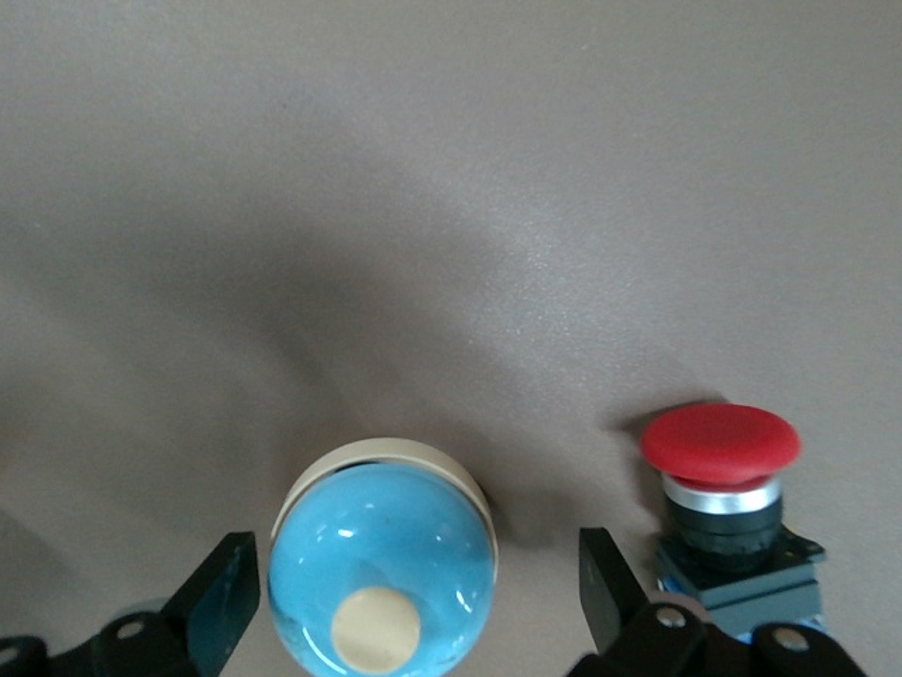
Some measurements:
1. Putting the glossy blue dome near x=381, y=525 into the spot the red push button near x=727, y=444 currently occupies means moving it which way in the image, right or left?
right
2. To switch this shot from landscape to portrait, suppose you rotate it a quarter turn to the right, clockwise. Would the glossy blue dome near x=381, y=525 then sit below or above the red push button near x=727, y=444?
above
